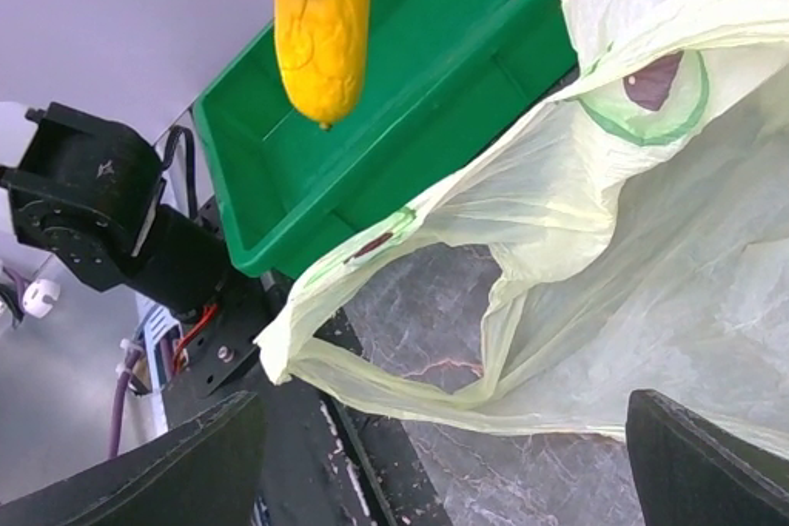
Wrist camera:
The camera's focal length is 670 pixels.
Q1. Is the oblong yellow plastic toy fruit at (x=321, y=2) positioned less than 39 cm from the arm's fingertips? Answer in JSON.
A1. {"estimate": true}

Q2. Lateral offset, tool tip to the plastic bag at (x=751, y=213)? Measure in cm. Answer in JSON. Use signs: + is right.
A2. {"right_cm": 12.1}

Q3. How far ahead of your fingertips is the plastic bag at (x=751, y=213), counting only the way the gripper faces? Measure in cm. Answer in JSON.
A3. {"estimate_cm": 12.3}

